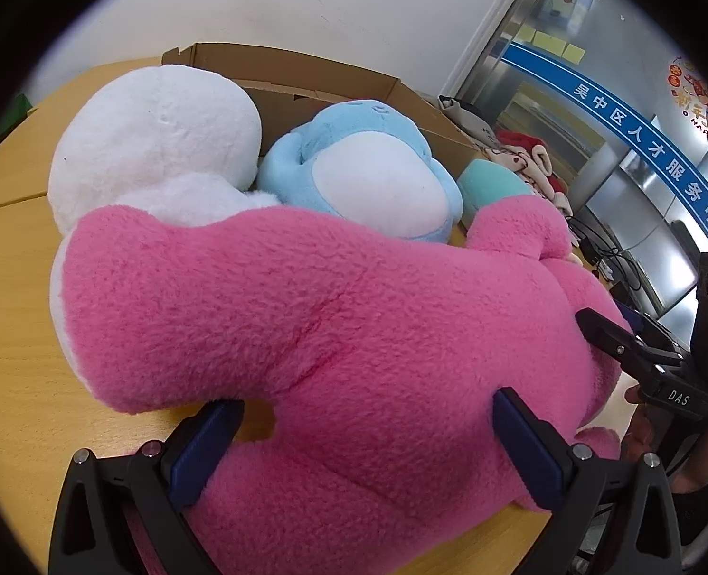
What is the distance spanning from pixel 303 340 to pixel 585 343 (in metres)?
0.165

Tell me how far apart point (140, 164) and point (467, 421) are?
0.596 ft

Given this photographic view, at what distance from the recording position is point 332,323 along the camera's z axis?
0.285 ft

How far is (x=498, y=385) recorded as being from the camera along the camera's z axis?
0.099 meters

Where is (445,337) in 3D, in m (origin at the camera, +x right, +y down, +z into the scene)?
(0.031, 0.017, 0.096)

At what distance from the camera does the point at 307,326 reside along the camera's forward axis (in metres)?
0.085

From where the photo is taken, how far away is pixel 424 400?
0.087 metres

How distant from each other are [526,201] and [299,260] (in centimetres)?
18.3

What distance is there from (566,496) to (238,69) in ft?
2.194

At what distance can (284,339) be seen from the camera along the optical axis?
0.270 ft

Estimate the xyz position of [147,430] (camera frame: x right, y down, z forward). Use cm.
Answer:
(-12.3, 8.2, 12.5)

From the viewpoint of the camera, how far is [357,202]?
172 mm

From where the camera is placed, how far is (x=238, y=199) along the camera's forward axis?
148 mm

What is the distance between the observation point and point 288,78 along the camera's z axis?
470mm

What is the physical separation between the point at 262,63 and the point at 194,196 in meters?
0.502

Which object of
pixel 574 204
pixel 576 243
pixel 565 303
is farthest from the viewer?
pixel 574 204

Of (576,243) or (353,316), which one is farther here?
(576,243)

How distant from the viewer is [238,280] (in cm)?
7.7

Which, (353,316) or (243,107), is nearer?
(353,316)

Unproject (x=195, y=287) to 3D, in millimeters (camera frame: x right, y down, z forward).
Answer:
(-43, 0, 71)

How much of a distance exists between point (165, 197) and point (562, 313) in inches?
8.64

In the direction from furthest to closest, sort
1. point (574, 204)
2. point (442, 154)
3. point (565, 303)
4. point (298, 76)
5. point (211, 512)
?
point (574, 204) > point (298, 76) > point (442, 154) > point (565, 303) > point (211, 512)

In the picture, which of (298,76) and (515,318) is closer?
(515,318)
